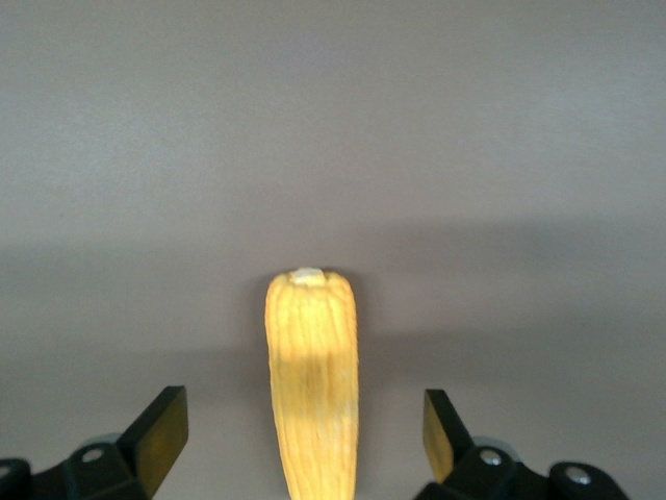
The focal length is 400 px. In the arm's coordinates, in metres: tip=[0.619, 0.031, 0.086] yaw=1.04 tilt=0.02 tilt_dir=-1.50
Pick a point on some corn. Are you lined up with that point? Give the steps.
Corn: pixel (312, 365)
Going straight down, the gripper lands at: (315, 355)
Offset right in the picture ≈ -0.002 m
Offset up in the picture ≈ -0.006 m
Picture right, in the arm's axes = (cos(yaw), sin(yaw)) = (cos(1.04), sin(1.04)) = (0.506, 0.862)
Picture up, in the arm's axes = (-sin(yaw), cos(yaw)) = (-0.862, 0.506)
Move = offset right × picture right + offset up × picture up = -0.002 × (0.506, 0.862) + (-0.006) × (-0.862, 0.506) = (0.004, -0.005) m
New position = tip + move = (0.619, 0.031) + (0.004, -0.005) = (0.623, 0.026) m
Length of the move = √(0.004² + (-0.005)²) = 0.006 m
Lined up (within 0.02 m)? 0.006 < 0.02, so yes
